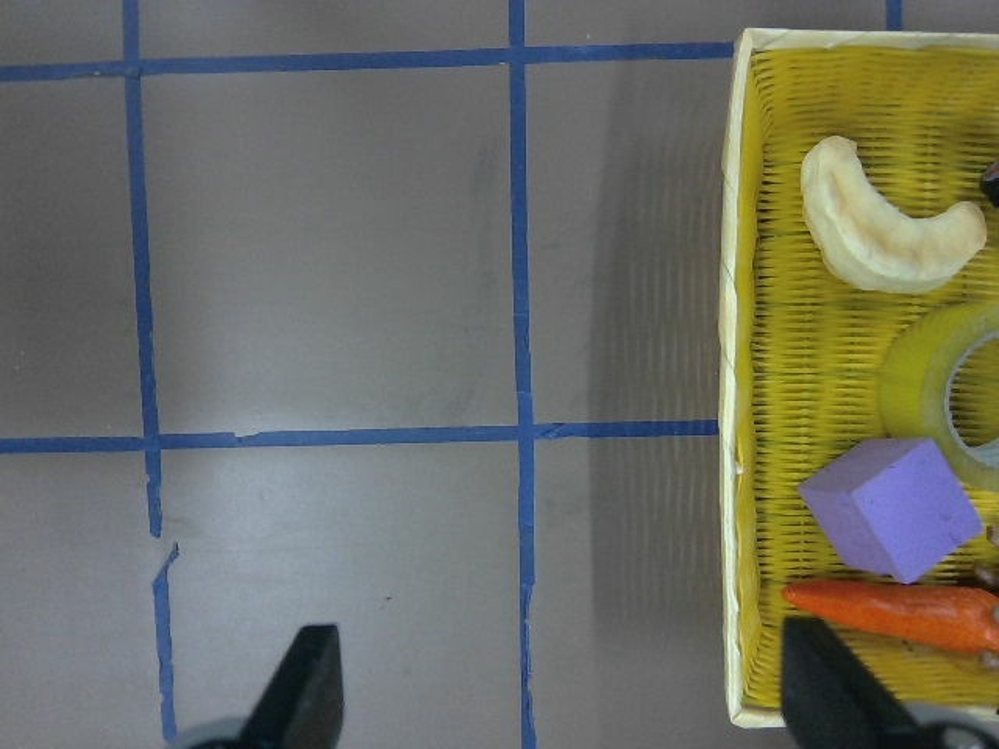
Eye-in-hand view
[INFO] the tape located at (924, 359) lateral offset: 0.23 metres to the right
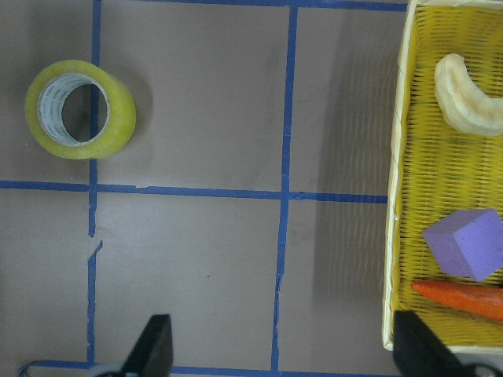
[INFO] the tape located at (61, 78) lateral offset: 0.23 metres to the left
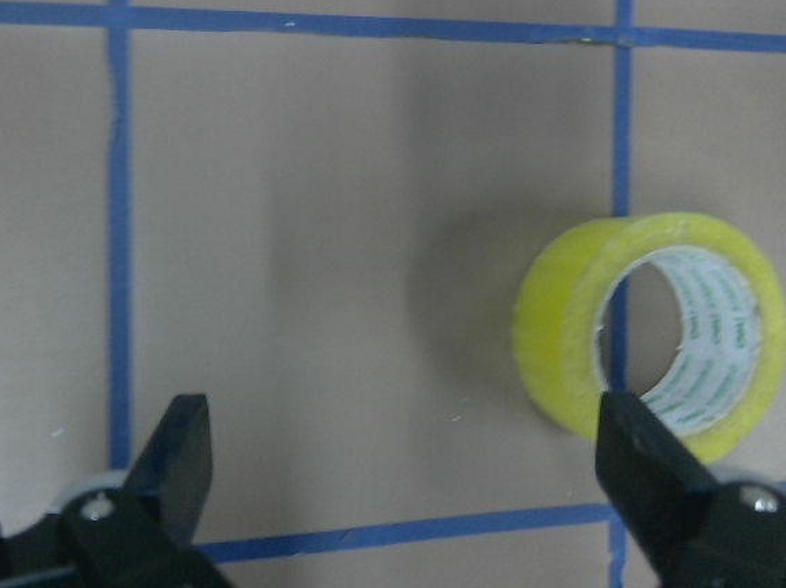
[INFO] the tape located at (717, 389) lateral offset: 0.15 metres to the right
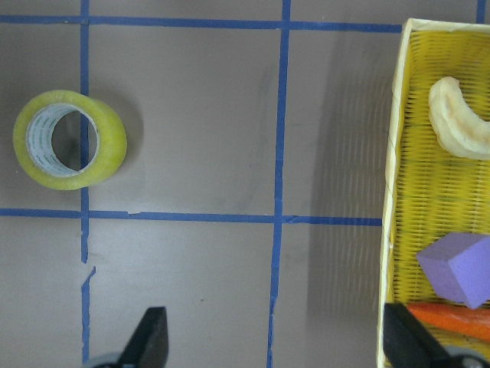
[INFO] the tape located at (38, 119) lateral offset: 0.25 metres to the left
